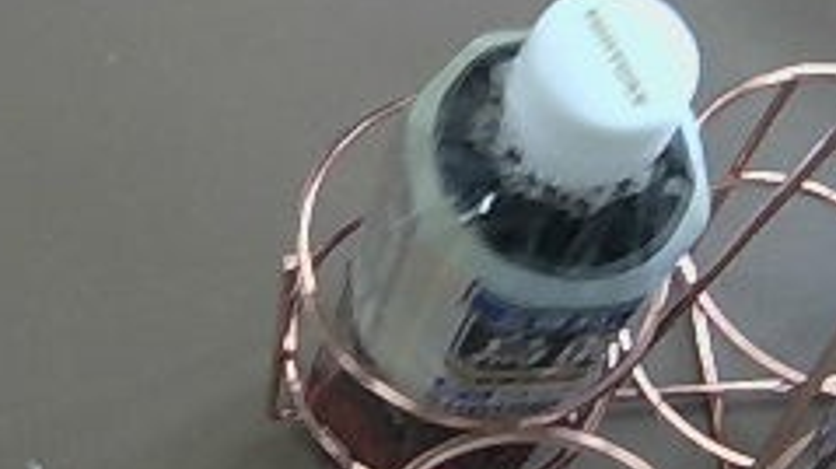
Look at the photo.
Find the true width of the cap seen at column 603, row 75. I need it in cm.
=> 3.0 centimeters
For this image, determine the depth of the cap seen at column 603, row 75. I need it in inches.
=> 11.0 inches
